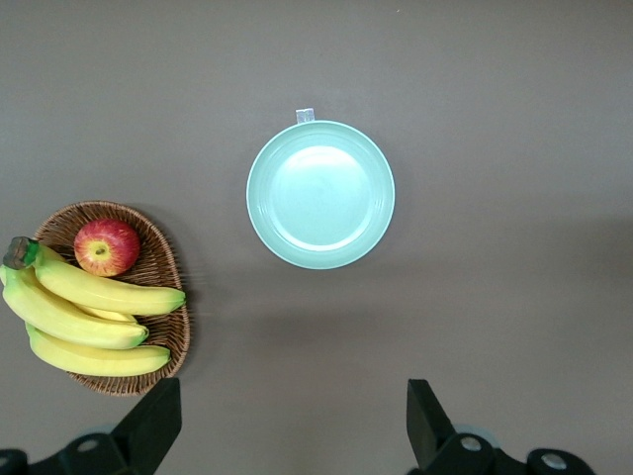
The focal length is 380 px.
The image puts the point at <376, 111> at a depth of 51.8 cm.
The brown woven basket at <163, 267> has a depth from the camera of 53.0 cm.
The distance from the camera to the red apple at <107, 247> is 47.8 cm.
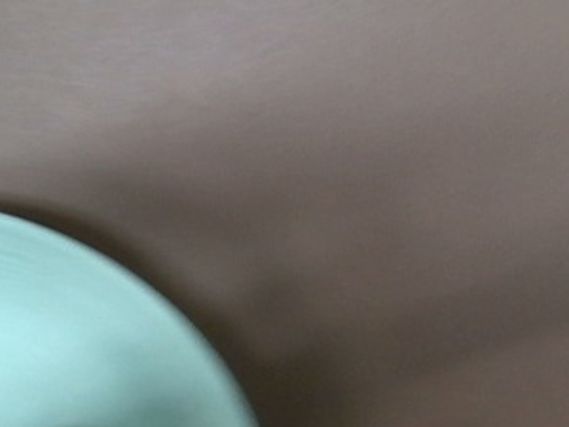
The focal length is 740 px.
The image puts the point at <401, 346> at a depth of 23.1 cm.
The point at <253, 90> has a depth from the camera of 21.6 cm.
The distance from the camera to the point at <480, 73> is 22.2 cm.
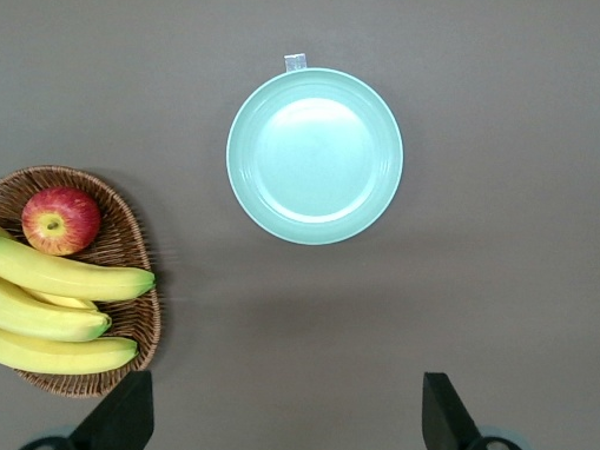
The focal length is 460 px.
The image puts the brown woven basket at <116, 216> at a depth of 53.4 cm.
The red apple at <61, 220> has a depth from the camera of 49.0 cm.
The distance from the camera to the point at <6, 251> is 48.1 cm.
